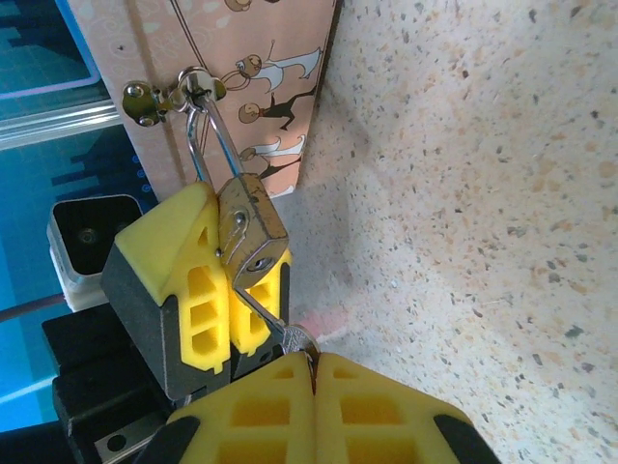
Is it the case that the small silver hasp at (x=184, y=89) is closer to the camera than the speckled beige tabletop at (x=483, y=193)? no
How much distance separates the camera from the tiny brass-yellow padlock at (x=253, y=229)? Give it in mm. 113 mm
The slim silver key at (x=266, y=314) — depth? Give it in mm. 125 mm
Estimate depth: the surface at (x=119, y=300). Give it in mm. 133 mm
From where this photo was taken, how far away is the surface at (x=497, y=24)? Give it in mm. 87 mm
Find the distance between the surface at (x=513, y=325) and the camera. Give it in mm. 113 mm
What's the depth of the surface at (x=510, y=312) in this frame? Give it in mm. 113 mm
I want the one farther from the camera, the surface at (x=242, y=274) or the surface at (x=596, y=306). the surface at (x=242, y=274)
